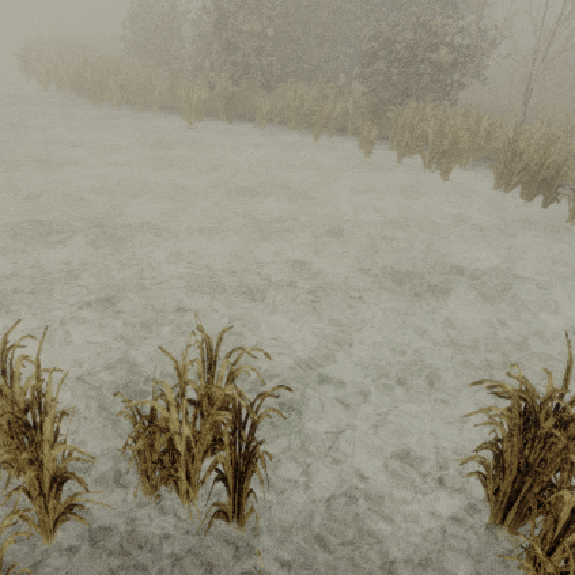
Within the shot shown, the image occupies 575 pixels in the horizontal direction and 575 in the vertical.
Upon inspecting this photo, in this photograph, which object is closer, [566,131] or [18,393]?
[18,393]

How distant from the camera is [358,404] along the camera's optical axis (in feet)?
18.8

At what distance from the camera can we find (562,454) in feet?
12.5

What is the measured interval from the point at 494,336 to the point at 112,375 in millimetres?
5680

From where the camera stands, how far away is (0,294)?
6.59 meters

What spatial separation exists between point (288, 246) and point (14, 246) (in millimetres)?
5474

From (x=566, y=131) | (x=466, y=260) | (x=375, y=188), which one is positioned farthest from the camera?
(x=566, y=131)

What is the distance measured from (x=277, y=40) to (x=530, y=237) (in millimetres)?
14482

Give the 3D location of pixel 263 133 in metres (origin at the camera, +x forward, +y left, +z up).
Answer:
(16.84, 1.01, 6.18)

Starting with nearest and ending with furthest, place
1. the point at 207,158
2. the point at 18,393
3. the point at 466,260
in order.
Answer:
the point at 18,393 < the point at 466,260 < the point at 207,158

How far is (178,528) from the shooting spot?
414 cm

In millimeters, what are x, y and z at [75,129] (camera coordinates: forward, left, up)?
(15126, 8081, 5999)

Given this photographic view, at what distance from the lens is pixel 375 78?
669 inches

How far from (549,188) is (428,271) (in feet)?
17.6

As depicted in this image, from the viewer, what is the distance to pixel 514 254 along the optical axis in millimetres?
9811

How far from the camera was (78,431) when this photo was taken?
188 inches

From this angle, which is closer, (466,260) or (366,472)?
(366,472)

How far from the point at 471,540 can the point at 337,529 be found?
1.22m

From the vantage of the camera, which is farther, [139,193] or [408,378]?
[139,193]

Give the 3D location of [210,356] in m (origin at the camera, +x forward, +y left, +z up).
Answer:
(3.99, 0.72, -0.61)

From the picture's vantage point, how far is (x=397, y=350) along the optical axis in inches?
264

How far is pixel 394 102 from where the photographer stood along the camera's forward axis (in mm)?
16869

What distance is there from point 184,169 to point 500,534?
11161 mm
